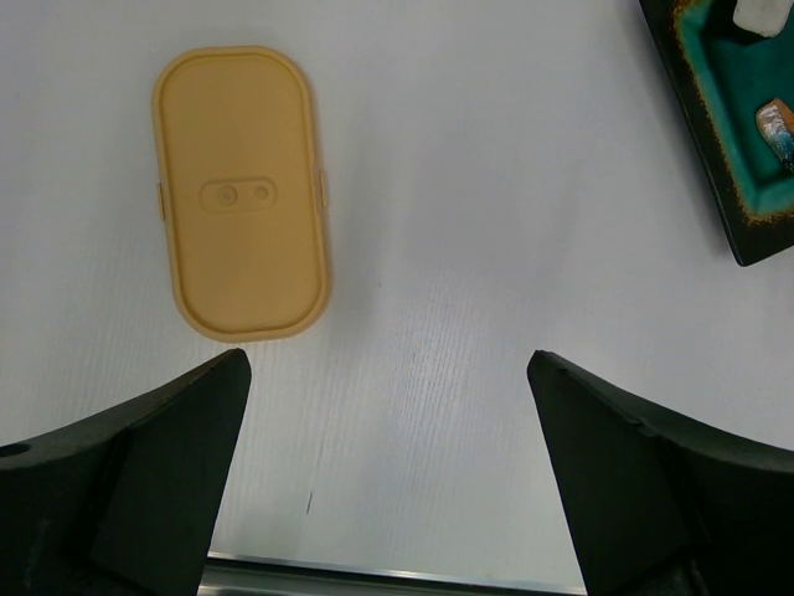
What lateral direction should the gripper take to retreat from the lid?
Right
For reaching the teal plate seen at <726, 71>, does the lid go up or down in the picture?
Up
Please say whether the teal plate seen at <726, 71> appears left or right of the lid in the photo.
Right
